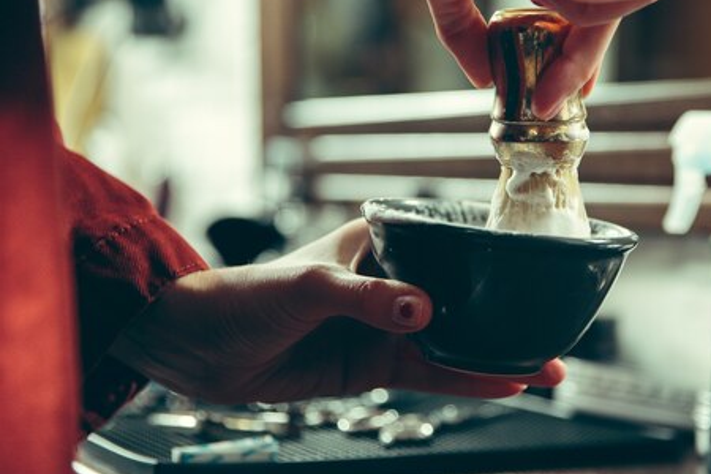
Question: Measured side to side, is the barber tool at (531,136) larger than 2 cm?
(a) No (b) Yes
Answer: (b)

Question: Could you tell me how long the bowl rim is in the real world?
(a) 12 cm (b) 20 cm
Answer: (a)

